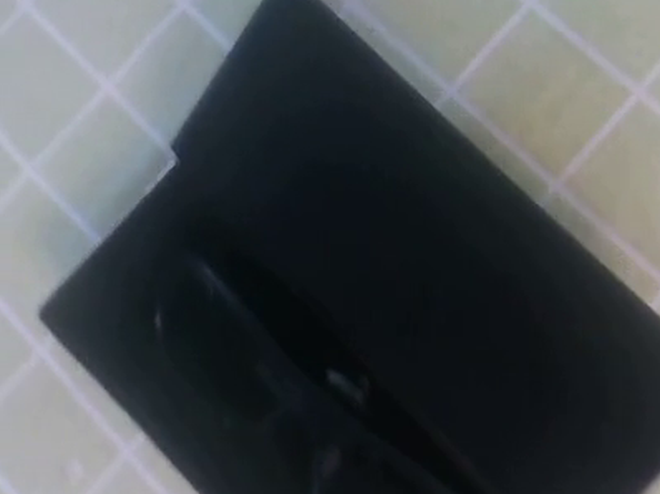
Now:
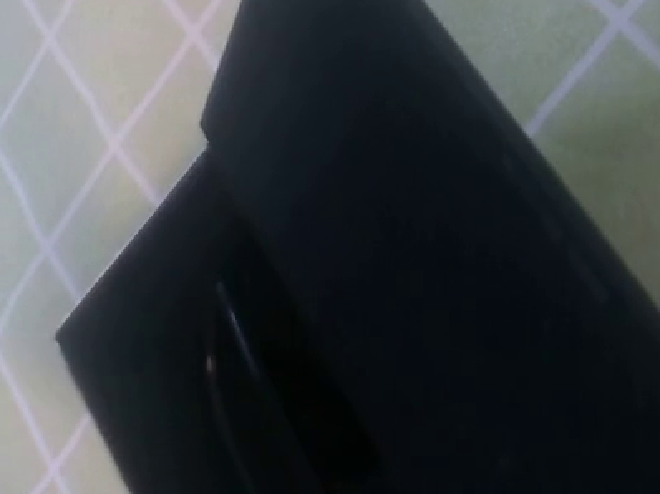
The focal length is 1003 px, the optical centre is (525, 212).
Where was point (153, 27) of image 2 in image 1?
[65, 80]
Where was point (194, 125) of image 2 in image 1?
[111, 156]
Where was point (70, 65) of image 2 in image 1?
out of view
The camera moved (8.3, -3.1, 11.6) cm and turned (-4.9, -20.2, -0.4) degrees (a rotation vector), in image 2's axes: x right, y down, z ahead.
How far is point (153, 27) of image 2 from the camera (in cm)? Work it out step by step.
Same point in image 1: (65, 80)
Lens distortion: small
Corrected for the turn = (65, 80) rotated by (4.9, 20.2, 0.4) degrees = (445, 5)
Parallax in x = 445 - 153 = 292 px
Pixels from centre = 445 - 525 = -80 px
Depth = (focal length * move right - pixels from centre * move ahead) / parallax = (1003 * 8.3 - (-80) * 11.6) / 292 = (8324.9 - (-928)) / 292 = 9252.9 / 292 = 31.7 cm
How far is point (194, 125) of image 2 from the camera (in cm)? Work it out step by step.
Same point in image 1: (111, 156)
Lens distortion: small
Corrected for the turn = (111, 156) rotated by (4.9, 20.2, 0.4) degrees = (485, 74)
Parallax in x = 485 - 194 = 291 px
Pixels from centre = 485 - 525 = -40 px
Depth = (focal length * move right - pixels from centre * move ahead) / parallax = (1003 * 8.3 - (-40) * 11.6) / 291 = (8324.9 - (-464)) / 291 = 8788.9 / 291 = 30.2 cm
